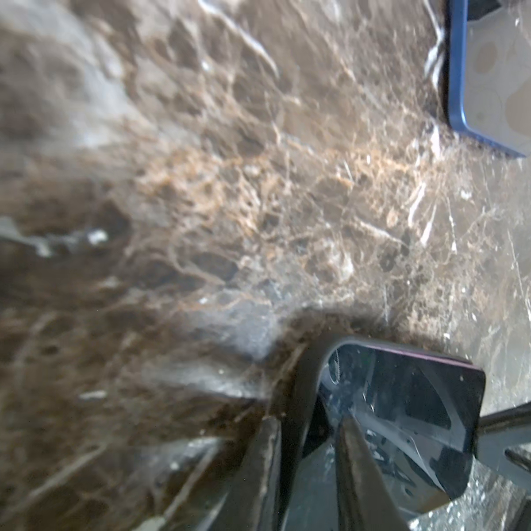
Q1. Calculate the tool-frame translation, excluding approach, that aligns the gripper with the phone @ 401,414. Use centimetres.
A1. 4.2 right and 2.3 down

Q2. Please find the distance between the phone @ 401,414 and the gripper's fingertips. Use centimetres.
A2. 5.4

